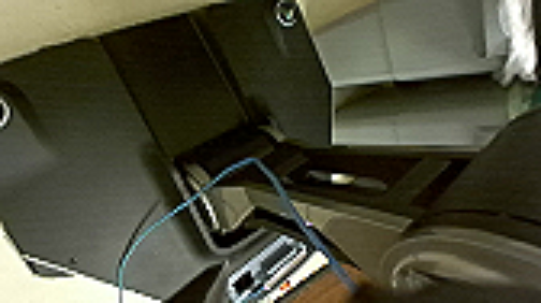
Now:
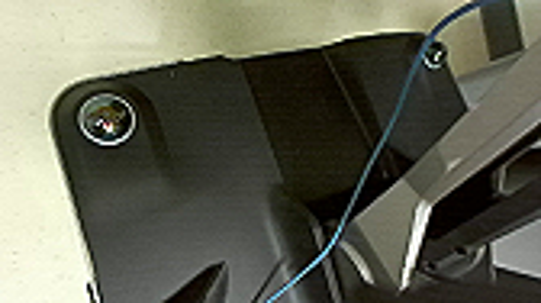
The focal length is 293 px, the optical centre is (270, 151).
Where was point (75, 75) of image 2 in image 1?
out of view
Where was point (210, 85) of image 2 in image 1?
[74, 67]
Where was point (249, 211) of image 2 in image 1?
[125, 165]
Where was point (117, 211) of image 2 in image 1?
[10, 179]
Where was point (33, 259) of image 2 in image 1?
out of view
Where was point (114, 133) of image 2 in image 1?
out of view
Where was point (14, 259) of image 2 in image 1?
out of view
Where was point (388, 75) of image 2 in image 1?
[246, 37]
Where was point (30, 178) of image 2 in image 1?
out of view
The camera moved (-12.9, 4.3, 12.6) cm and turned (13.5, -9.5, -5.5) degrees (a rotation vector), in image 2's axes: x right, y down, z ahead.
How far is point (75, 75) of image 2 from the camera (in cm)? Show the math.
Match in image 1: out of view, so can't triangulate
Estimated depth ≈ 55.2 cm
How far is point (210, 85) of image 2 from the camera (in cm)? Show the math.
Match in image 1: (74, 67)
Lens distortion: small
Without the rotation = (74, 67) rotated by (-13.5, 9.5, 5.5) degrees = (149, 128)
Shift in x = 149 - 210 = -61 px
Pixels from centre = 149 - 270 = -121 px
Depth = (focal length × move right - pixels from centre × move ahead) / shift = (293 × (-12.9) - (-121) × 12.6) / (-61) = (-3779.7 - (-1524.6)) / (-61) = -2255.1 / (-61) = 37.0 cm
